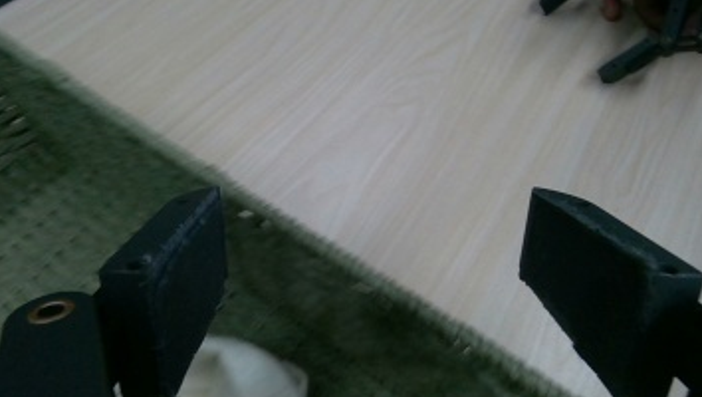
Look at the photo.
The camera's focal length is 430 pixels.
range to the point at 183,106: 33.1 cm
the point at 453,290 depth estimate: 27.1 cm
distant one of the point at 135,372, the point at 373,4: The point at 373,4
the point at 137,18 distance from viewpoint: 37.7 cm
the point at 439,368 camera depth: 16.4 cm
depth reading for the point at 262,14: 38.9 cm
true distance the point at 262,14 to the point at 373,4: 10.5 cm
